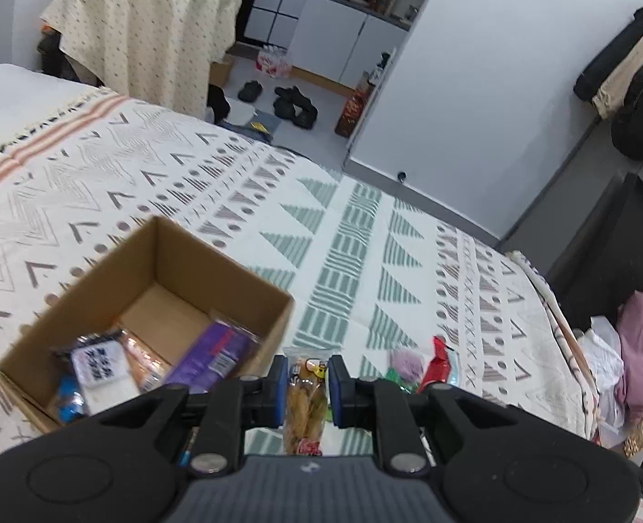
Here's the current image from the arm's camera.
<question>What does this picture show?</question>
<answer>A black gripper with blue-edged fingers is at a clear packet on a patterned bedspread, beside an open cardboard box holding several packages, with shoes on the floor beyond.</answer>
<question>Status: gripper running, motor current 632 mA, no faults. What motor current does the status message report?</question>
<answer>The reported motor current is 632 mA.</answer>
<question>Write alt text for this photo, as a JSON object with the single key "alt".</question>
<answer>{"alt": "A robot gripper over a patterned bedspread with small packets and an open cardboard box of packaged items"}</answer>
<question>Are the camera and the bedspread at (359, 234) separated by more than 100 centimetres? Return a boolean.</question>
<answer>False</answer>
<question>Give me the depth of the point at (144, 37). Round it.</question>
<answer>About 64 centimetres</answer>
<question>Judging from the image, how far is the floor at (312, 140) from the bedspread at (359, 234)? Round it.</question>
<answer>About 137 centimetres</answer>
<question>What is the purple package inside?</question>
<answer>An open cardboard box</answer>
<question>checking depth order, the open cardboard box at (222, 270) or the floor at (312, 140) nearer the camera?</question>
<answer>The open cardboard box</answer>
